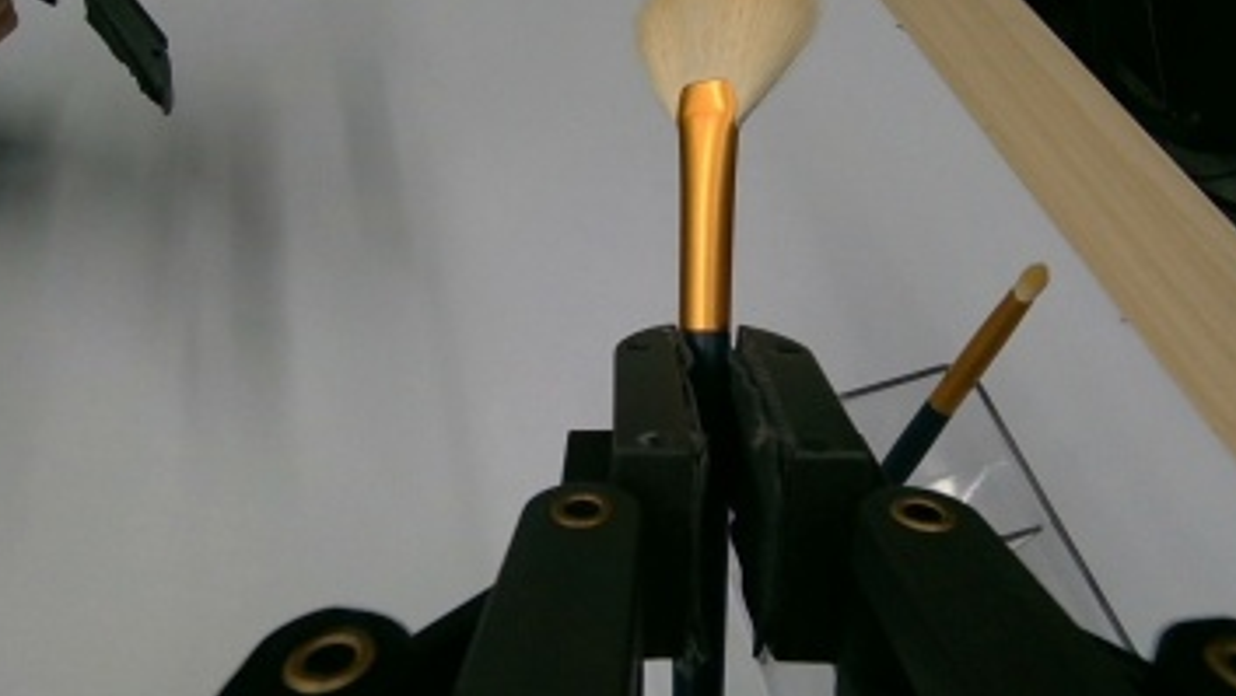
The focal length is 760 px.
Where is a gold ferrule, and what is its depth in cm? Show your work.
Pixel: (709, 103)
Endpoints: (709, 82), (709, 330)
Size in pixels = 330 - 82 = 248 px
Actual size ≈ 2.9 cm
Depth = focal length * actual size / size in pixels = 760 * 2.9 / 248 = 8.9 cm
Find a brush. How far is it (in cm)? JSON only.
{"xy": [961, 375], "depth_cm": 18.4}
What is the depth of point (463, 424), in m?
0.30
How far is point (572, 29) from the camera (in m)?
0.43
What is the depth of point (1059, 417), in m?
0.29
